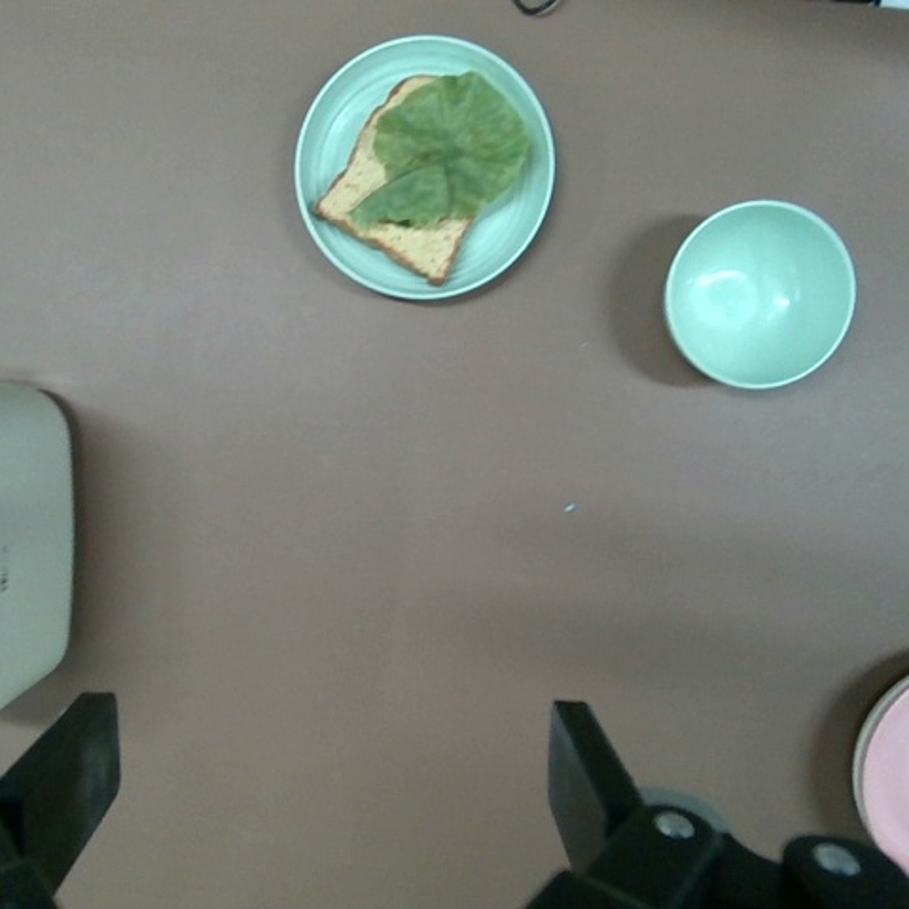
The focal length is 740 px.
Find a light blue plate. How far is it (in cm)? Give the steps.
Location: (502, 231)
Opposite edges: (296, 167), (553, 167)
Size in the image = 553 - 296 = 257 px
Actual size: about 20.0 cm
Depth = focal length * actual size / size in the image = 740 * 20.0 / 257 = 57.6 cm
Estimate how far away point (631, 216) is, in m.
0.581
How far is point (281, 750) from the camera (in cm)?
62.2
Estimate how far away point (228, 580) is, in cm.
61.5
